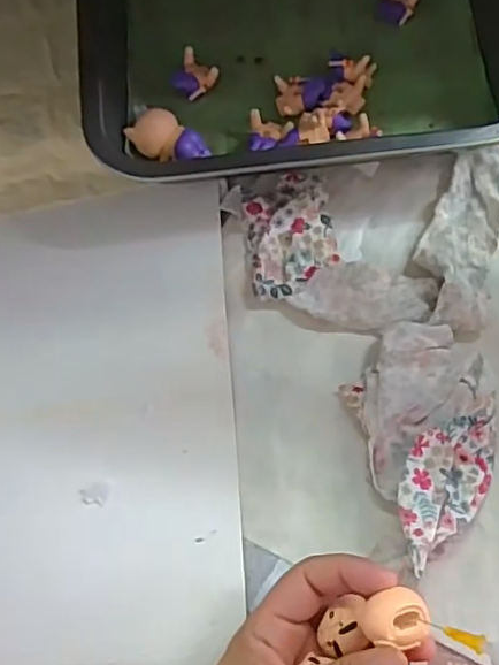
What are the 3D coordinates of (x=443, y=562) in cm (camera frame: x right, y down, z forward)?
(10.2, 12.1, 33.8)

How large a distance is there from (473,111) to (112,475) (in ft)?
1.005

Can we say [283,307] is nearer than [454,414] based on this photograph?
No

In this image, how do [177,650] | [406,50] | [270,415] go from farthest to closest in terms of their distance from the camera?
[406,50] → [270,415] → [177,650]

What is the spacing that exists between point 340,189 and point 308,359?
11.6 cm

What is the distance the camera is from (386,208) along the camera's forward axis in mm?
422

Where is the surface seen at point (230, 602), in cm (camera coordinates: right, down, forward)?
(-0.9, 13.9, 34.2)

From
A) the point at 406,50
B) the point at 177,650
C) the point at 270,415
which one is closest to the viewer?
the point at 177,650

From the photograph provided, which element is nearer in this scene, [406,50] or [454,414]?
[454,414]

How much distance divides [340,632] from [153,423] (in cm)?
15.2

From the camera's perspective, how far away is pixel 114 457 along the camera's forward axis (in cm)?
37.9

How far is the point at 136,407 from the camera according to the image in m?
0.387

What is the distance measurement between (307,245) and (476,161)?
0.123 metres

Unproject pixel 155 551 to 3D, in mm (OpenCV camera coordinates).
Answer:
(-48, 115, 356)

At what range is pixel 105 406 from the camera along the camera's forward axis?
390 mm

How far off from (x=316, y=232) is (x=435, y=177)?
0.087 m

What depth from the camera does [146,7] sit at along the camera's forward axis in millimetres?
477

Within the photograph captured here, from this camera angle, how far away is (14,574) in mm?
362

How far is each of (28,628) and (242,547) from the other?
11.4 centimetres

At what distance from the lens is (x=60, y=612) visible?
352mm

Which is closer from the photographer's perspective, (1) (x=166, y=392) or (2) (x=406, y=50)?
(1) (x=166, y=392)

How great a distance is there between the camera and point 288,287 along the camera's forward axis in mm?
395

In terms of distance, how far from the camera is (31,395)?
1.314 ft
